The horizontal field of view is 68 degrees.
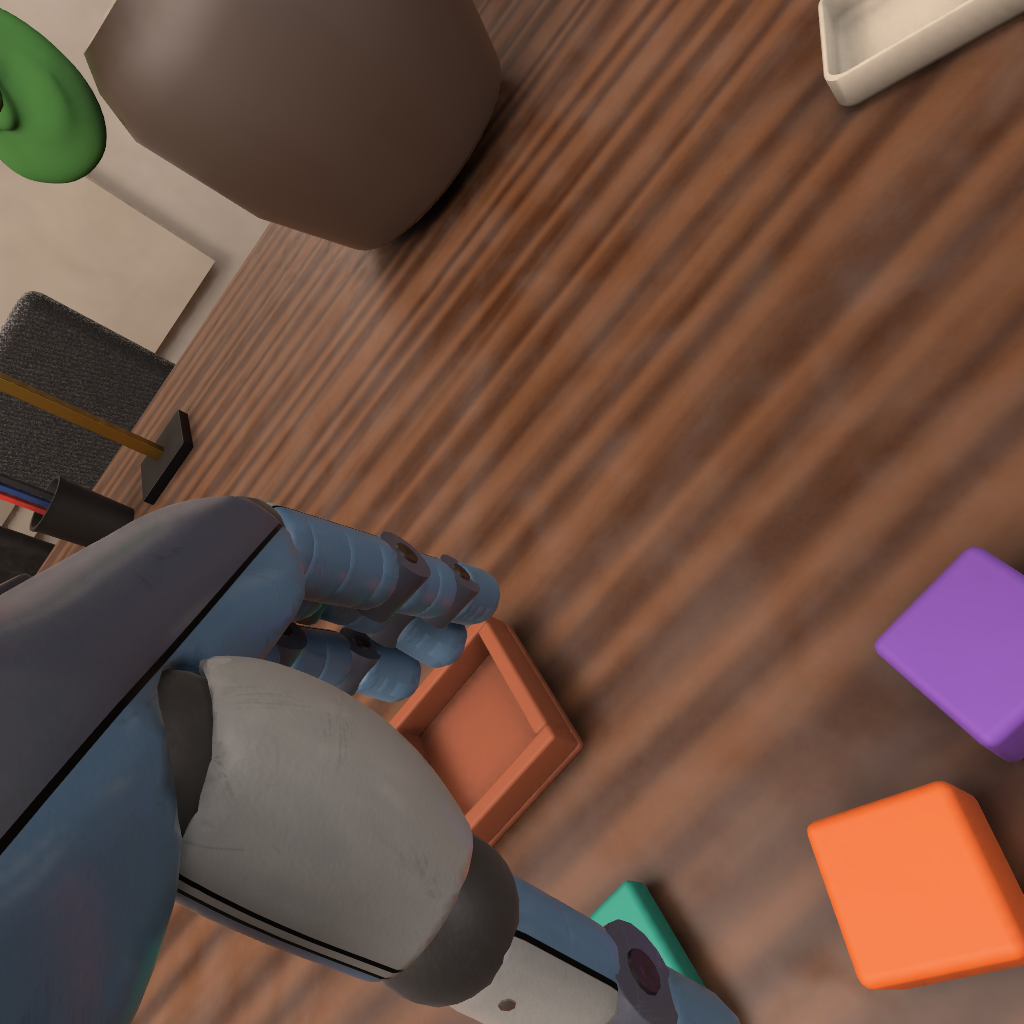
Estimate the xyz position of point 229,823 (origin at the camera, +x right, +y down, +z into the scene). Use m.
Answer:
(-0.026, 0.029, 0.071)

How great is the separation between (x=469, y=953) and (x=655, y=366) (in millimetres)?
399

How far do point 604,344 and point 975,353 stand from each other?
221 millimetres

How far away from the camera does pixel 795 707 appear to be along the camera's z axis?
31.3cm

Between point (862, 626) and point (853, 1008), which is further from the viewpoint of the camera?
point (862, 626)

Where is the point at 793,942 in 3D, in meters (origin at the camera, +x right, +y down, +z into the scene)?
(0.103, 0.157, 0.279)

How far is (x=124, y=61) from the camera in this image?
576mm

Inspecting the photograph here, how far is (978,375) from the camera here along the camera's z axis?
0.315 meters

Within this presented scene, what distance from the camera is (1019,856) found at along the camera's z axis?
0.801ft

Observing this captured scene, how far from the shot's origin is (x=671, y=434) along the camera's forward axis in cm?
41.9

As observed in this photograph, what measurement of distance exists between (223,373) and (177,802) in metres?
1.033

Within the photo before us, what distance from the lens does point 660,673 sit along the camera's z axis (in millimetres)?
364

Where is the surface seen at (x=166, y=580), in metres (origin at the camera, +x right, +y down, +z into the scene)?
(-0.039, 0.008, 0.086)

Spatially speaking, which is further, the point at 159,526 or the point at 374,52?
the point at 374,52

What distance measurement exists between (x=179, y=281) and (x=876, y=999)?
3.587 m

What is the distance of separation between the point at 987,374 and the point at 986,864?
19.0cm

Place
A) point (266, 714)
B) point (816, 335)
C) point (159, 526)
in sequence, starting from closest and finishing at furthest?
point (266, 714) < point (159, 526) < point (816, 335)

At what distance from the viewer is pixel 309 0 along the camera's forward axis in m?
0.555

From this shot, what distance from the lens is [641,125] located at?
56.1 cm

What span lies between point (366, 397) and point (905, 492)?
0.490m

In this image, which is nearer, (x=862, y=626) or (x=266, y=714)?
(x=266, y=714)

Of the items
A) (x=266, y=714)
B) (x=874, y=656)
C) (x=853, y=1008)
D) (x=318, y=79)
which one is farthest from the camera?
(x=318, y=79)

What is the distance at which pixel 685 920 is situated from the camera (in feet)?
1.015
